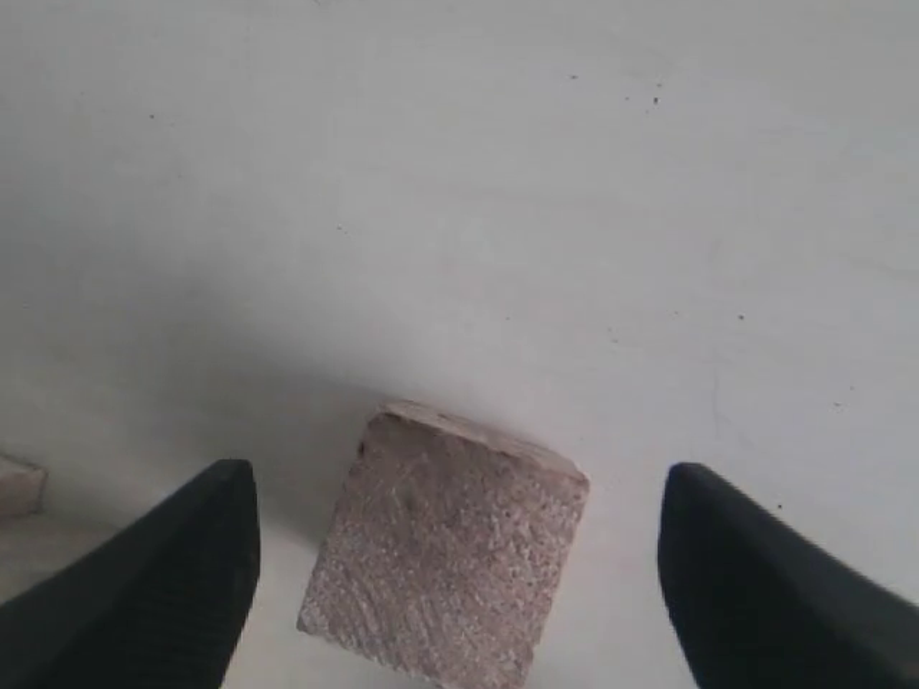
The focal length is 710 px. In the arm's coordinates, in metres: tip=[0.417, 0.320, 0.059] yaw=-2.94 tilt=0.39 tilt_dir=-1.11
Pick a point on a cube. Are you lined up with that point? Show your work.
Cube: at (435, 577)
Where the gripper would land: (464, 478)
Offset right in the image ≈ -0.005 m
Offset up in the image ≈ -0.020 m
Image right, in the arm's axes = (cos(yaw), sin(yaw)) = (cos(-2.94), sin(-2.94)) = (-0.980, -0.200)
Image up, in the arm's axes = (-sin(yaw), cos(yaw)) = (0.200, -0.980)
Move = offset right * image right + offset up * image up = -0.005 * (-0.980, -0.200) + (-0.020) * (0.200, -0.980) = (0.001, 0.021) m
New position = tip + move = (0.417, 0.320) + (0.001, 0.021) = (0.418, 0.341) m
Distance to move = sqrt(0.001^2 + 0.021^2) = 0.021 m
Lined up (within 0.02 m)? 0.021 >= 0.02, so no
